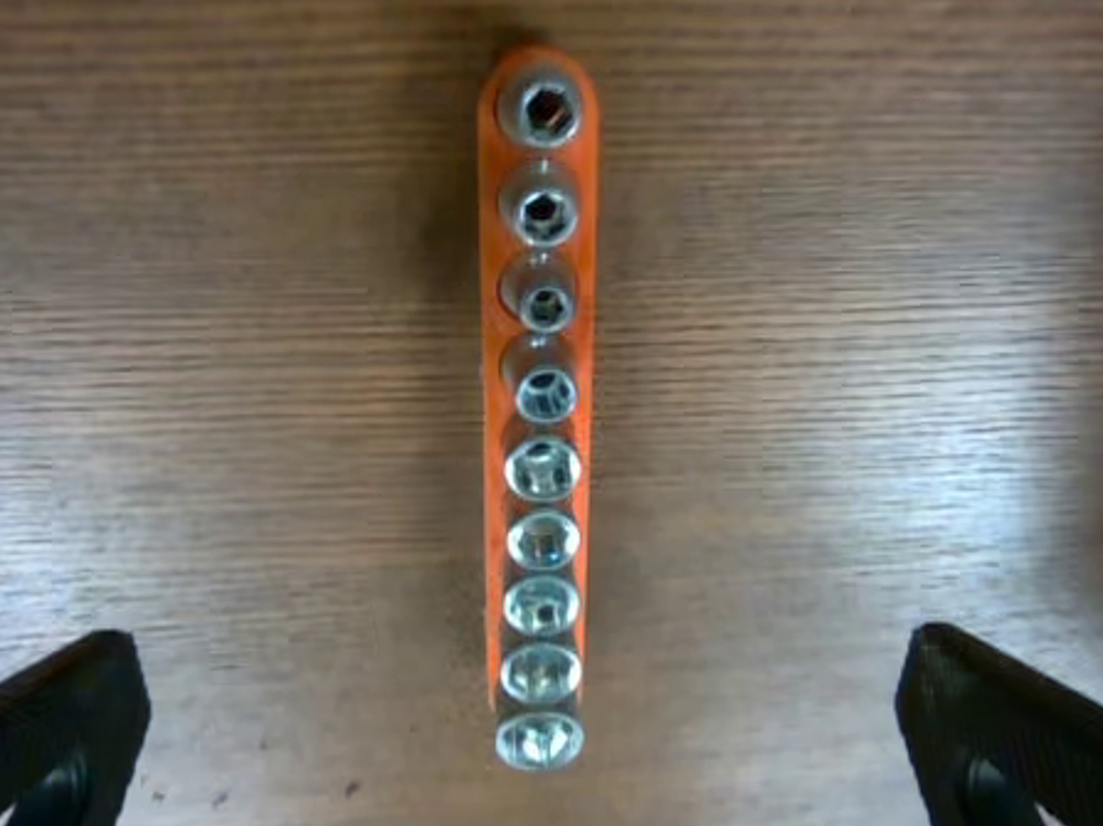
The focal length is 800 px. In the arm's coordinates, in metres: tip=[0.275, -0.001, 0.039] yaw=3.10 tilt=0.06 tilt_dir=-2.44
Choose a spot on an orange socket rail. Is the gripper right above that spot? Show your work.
Orange socket rail: at (544, 410)
Where the gripper would land: (514, 522)
Offset right in the picture ~ 0.004 m
Offset up in the picture ~ 0.020 m
Picture right, in the arm's axes = (cos(yaw), sin(yaw)) = (cos(3.10), sin(3.10)) = (-0.999, 0.042)
Picture up, in the arm's axes = (-sin(yaw), cos(yaw)) = (-0.042, -0.999)
Move = offset right * picture right + offset up * picture up = 0.004 * (-0.999, 0.042) + 0.020 * (-0.042, -0.999) = (-0.005, -0.020) m
Target = tip + move = (0.275, -0.001) + (-0.005, -0.020) = (0.270, -0.021) m
Length of the move = sqrt((-0.005)**2 + (-0.020)**2) = 0.021 m
Lined up (within 0.02 m)? 0.021 >= 0.02, so no
